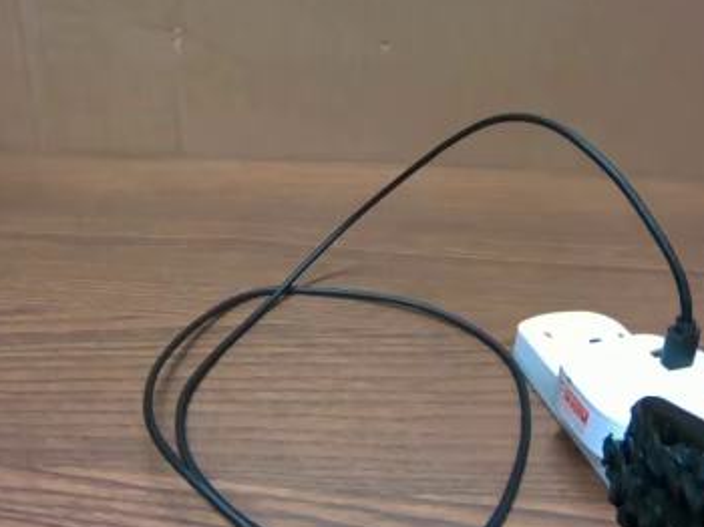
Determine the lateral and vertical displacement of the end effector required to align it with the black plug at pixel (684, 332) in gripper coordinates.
right 16.0 cm, down 10.1 cm
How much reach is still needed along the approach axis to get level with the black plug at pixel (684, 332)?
15.7 cm
